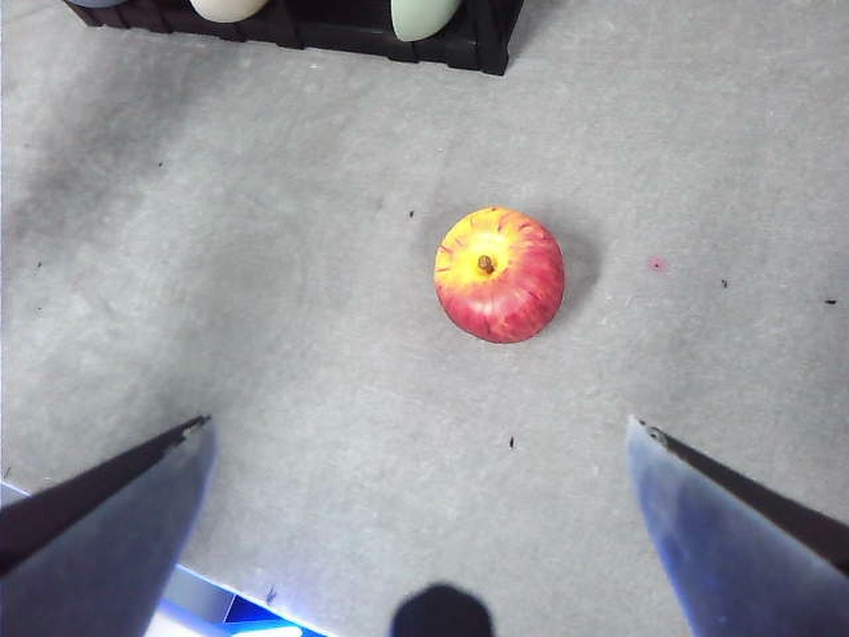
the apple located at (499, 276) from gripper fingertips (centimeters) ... 18
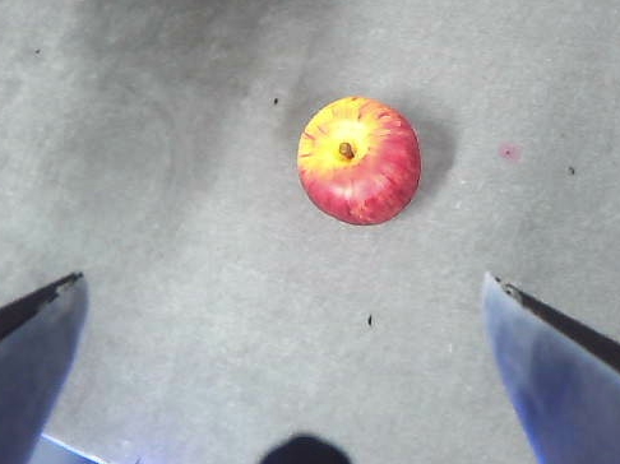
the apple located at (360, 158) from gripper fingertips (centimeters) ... 19
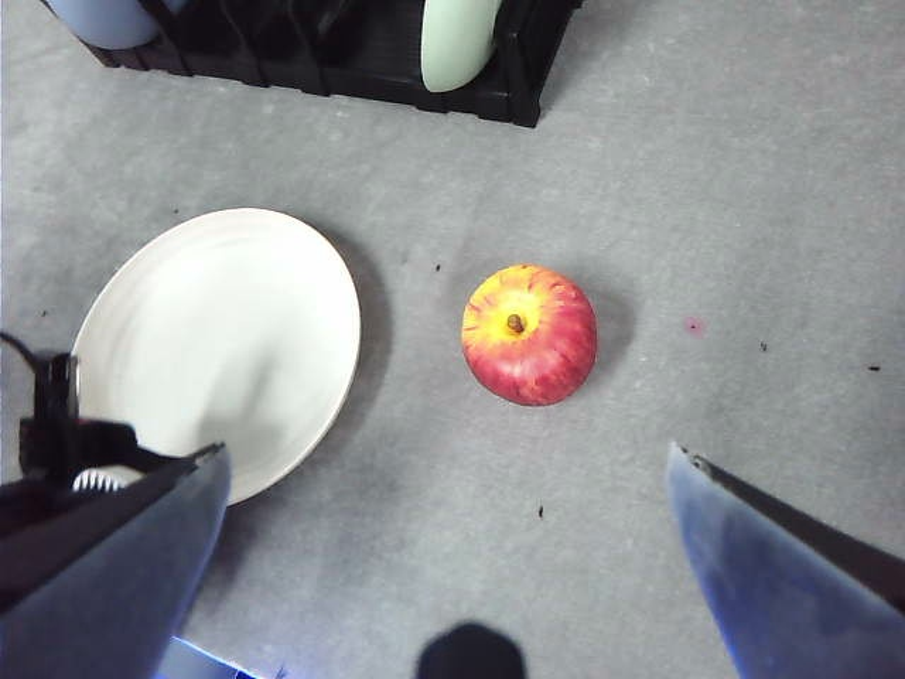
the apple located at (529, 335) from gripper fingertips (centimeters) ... 18
